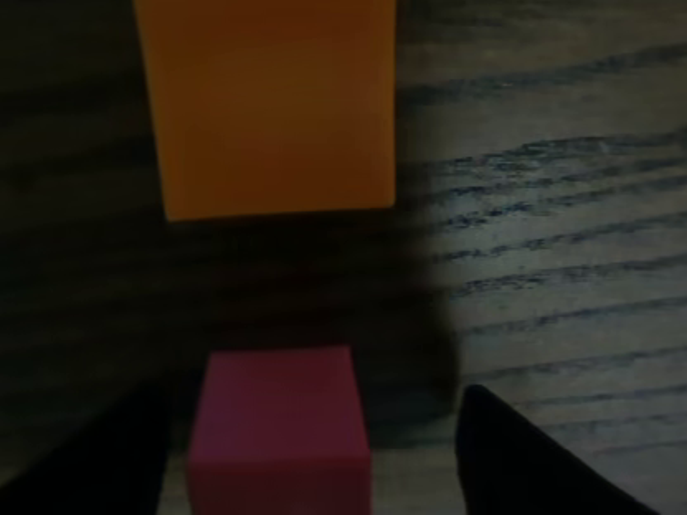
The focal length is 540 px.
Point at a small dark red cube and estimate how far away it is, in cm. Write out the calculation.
Location: (281, 426)
Edges: (192, 430), (365, 430)
Span in pixels = 365 - 192 = 173 px
Physical span ≈ 2.5 cm
Depth = focal length * physical span / span in pixels = 540 * 2.5 / 173 = 7.8 cm
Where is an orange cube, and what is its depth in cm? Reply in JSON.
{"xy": [268, 86], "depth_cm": 5.4}
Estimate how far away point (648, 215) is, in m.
0.090
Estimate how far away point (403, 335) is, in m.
0.097
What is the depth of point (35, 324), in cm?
9.3
